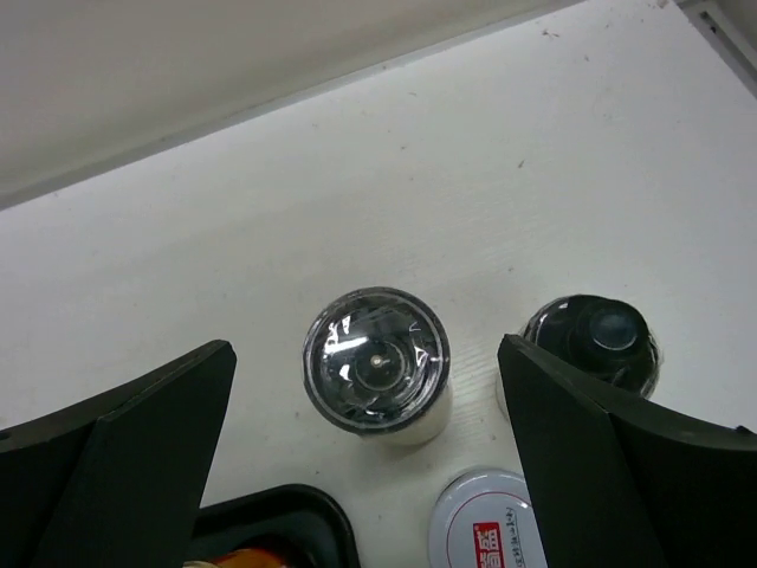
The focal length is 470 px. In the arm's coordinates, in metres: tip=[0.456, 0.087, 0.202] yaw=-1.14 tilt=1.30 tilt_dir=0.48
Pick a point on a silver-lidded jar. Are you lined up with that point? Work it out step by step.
Silver-lidded jar: at (376, 346)
Going straight down, the gripper lands at: (386, 378)
Gap right in the image ≈ -0.004 m
Gap up in the image ≈ 0.014 m
Image right, in the arm's axes = (cos(yaw), sin(yaw)) = (cos(-1.14), sin(-1.14)) = (0.418, -0.909)
Image up, in the arm's axes = (-sin(yaw), cos(yaw)) = (0.909, 0.418)
Move = gap right × image right + gap up × image up = -0.004 × (0.418, -0.909) + 0.014 × (0.909, 0.418) = (0.011, 0.009) m
New position = tip + move = (0.456, 0.087) + (0.011, 0.009) = (0.467, 0.096) m
Length of the move = √(0.011² + 0.009²) = 0.014 m
Lined up (within 0.02 m)? 0.014 < 0.02, so yes
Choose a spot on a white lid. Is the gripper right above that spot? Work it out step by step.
White lid: at (485, 527)
Going straight down, the gripper lands at: (386, 378)
Gap right in the image ≈ 0.035 m
Gap up in the image ≈ -0.056 m
Image right, in the arm's axes = (cos(yaw), sin(yaw)) = (cos(-1.14), sin(-1.14)) = (0.418, -0.909)
Image up, in the arm's axes = (-sin(yaw), cos(yaw)) = (0.909, 0.418)
Move = gap right × image right + gap up × image up = 0.035 × (0.418, -0.909) + (-0.056) × (0.909, 0.418) = (-0.036, -0.055) m
New position = tip + move = (0.456, 0.087) + (-0.036, -0.055) = (0.420, 0.032) m
Length of the move = √((-0.036)² + (-0.055)²) = 0.066 m
Lined up (within 0.02 m)? 0.066 ≥ 0.02, so no
